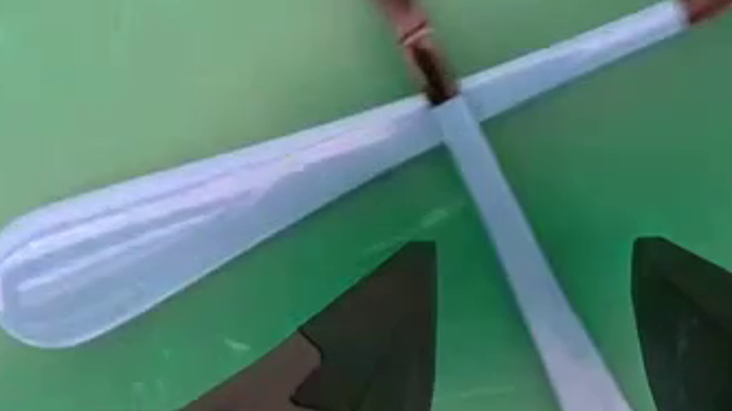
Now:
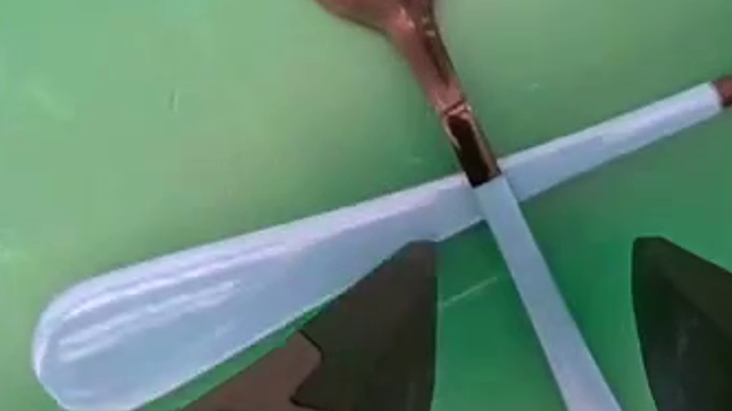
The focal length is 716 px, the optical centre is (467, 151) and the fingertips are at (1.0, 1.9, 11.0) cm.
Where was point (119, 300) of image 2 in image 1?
[75, 240]
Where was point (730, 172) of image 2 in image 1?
[695, 89]
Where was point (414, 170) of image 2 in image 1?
[370, 92]
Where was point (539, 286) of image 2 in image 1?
[503, 210]
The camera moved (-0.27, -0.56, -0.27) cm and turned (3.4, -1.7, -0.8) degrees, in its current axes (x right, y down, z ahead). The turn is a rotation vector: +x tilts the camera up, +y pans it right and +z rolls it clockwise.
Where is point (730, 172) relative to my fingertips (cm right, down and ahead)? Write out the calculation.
In image 1: (695, 89)
Lens distortion: small
Corrected for the turn = (695, 89) rotated by (-3.4, 1.7, 0.8) degrees = (718, 135)
Parallax in y = 135 - 172 = -37 px
Pixels from centre = 135 - 151 = -16 px
Depth = (focal length · move down - pixels from centre · move ahead) / parallax = (716 · (-0.56) - (-16) · (-0.27)) / (-37) = (-400.96 - 4.32) / (-37) = -405.28 / (-37) = 11.0 cm
Right of the camera = (x - centre x) · depth / focal length = (730 - 467) · 11.0 / 716 = 4.0 cm
Down from the camera = (y - centre y) · depth / focal length = (172 - 151) · 11.0 / 716 = 0.3 cm
From the fingertips = (right, down, depth) - fingertips = (4.0, 0.3, 11.0) - (1.0, 1.9, 11.0) = (3.0, -1.6, 0.0) cm
Would the fingertips close on that exact spot? maybe
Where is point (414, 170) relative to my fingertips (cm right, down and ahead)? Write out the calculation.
In image 1: (370, 92)
Lens distortion: small
Corrected for the turn = (370, 92) rotated by (-3.4, 1.7, 0.8) degrees = (392, 134)
Parallax in y = 134 - 170 = -36 px
Pixels from centre = 134 - 151 = -17 px
Depth = (focal length · move down - pixels from centre · move ahead) / parallax = (716 · (-0.56) - (-17) · (-0.27)) / (-36) = (-400.96 - 4.59) / (-36) = -405.55 / (-36) = 11.3 cm
Right of the camera = (x - centre x) · depth / focal length = (414 - 467) · 11.3 / 716 = -0.8 cm
Down from the camera = (y - centre y) · depth / focal length = (170 - 151) · 11.3 / 716 = 0.3 cm
From the fingertips = (right, down, depth) - fingertips = (-0.8, 0.3, 11.3) - (1.0, 1.9, 11.0) = (-1.8, -1.6, 0.3) cm
Would the fingertips close on that exact spot? maybe
